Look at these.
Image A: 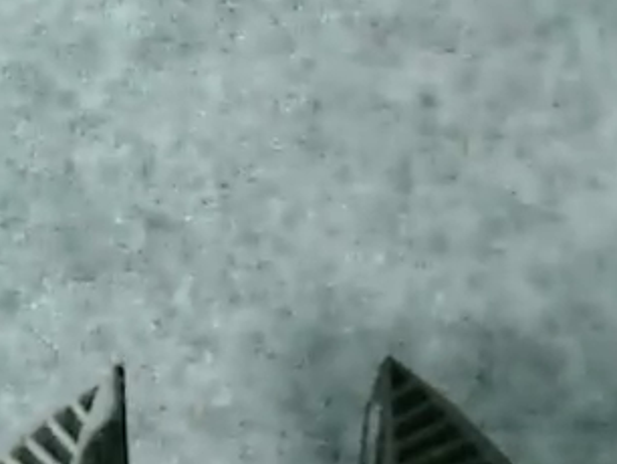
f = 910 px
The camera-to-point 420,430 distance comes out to 0.108 m.
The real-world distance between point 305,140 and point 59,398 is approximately 0.059 m.
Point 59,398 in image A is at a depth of 0.148 m.
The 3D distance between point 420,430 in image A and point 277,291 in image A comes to 0.044 m.
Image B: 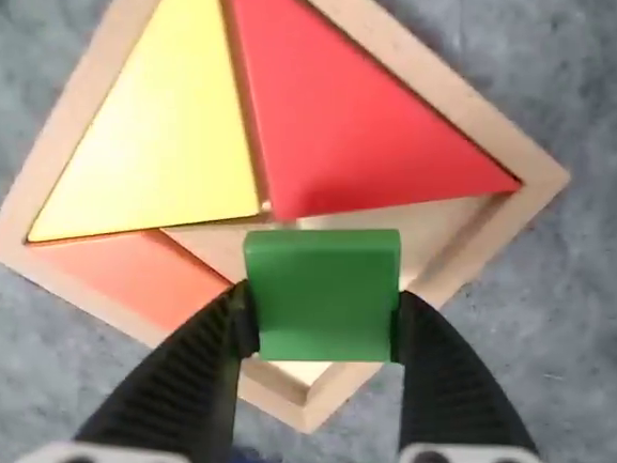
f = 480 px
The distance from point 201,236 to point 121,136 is 0.036 m.
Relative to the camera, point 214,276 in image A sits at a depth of 0.148 m.
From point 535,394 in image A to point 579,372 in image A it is 0.007 m.
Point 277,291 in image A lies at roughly 0.146 m from the camera.
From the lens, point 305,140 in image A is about 0.153 m away.
